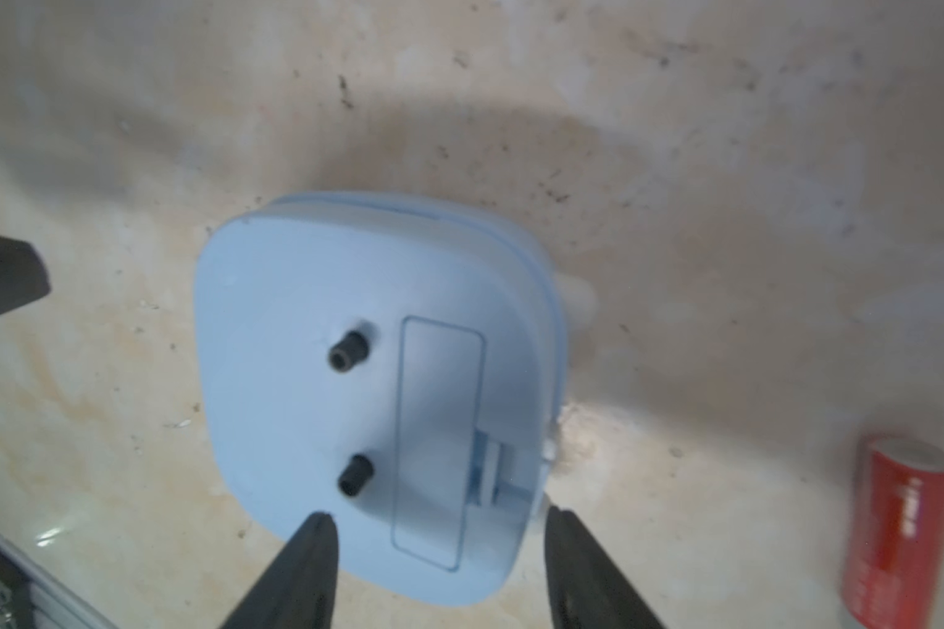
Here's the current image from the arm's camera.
Camera-to-red battery at (898, 529) range? No need to be exact.
The depth of the red battery at (898, 529) is 88 mm.
For alignment with the red battery at (898, 529), what lateral step should the arm take? No need to be exact.
Taken left-right from the claw, the red battery at (898, 529) is located 97 mm to the right.
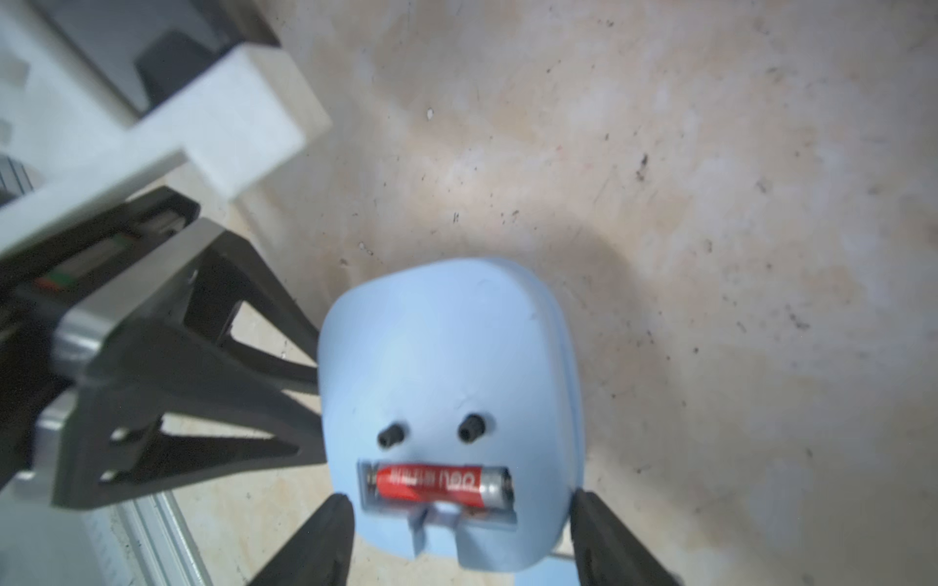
Camera-to-battery at (442, 484) range? No need to be exact.
The depth of the battery at (442, 484) is 98 mm.
For alignment with the battery at (442, 484), what lateral step should the arm take? No need to be exact.
Taken left-right from the claw, the battery at (442, 484) is located 7 mm to the left.
